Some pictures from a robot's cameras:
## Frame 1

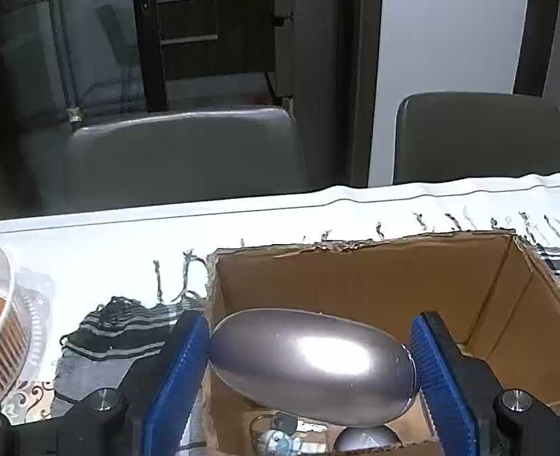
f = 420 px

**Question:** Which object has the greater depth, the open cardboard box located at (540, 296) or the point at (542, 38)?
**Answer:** point at (542, 38)

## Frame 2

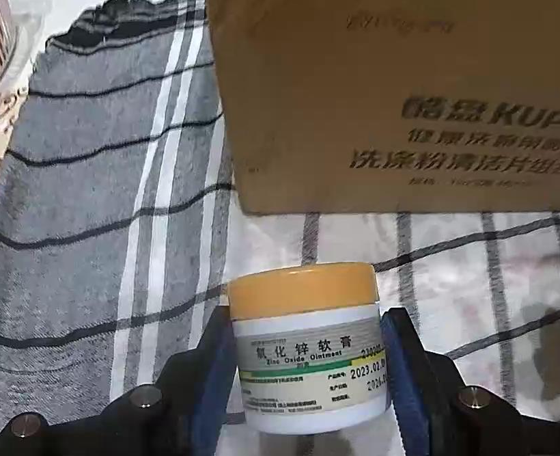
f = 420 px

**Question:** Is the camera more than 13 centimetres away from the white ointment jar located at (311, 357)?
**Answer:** no

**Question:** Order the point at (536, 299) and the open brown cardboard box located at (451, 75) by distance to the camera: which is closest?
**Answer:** open brown cardboard box located at (451, 75)

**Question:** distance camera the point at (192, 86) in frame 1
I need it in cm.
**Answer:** 307.3

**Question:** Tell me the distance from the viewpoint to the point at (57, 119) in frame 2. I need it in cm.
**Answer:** 26.0

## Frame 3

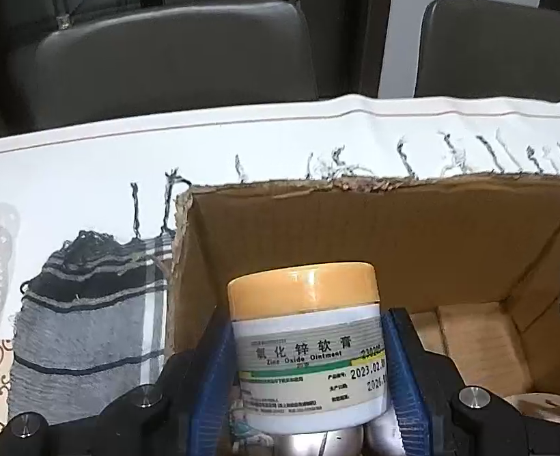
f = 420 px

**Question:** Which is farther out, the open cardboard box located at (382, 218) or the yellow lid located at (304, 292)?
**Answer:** open cardboard box

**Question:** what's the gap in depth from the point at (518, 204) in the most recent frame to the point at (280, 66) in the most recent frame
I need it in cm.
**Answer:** 27.3

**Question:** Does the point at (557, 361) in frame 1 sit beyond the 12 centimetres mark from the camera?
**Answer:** yes

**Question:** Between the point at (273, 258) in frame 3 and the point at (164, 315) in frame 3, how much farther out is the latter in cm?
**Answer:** 8.6

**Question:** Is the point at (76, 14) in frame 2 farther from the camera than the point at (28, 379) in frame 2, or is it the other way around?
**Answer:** point at (76, 14) in frame 2

